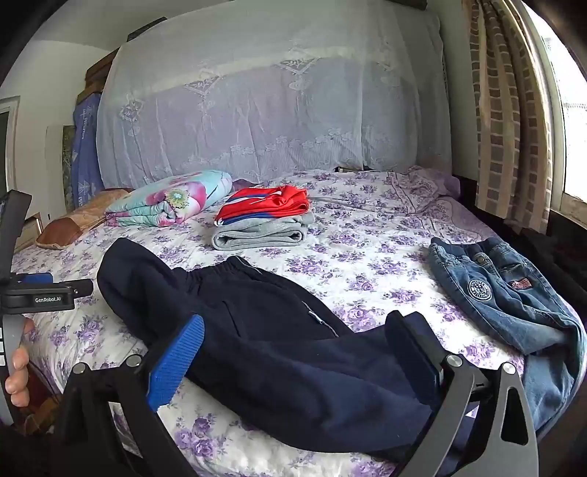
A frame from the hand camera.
the depth at the spot at x=242, y=397?
139 millimetres
Let me know the depth of the spot at x=472, y=291.
277 millimetres
which one closer to camera, the spot at x=253, y=115 or the spot at x=328, y=322?
the spot at x=328, y=322
900 millimetres: is the spot at x=194, y=248 farther than that from the camera? Reply YES or NO.
NO
